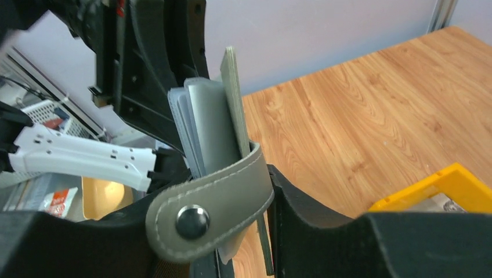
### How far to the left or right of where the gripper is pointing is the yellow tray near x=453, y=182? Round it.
right 33 centimetres

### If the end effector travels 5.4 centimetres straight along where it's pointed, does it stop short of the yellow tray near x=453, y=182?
yes

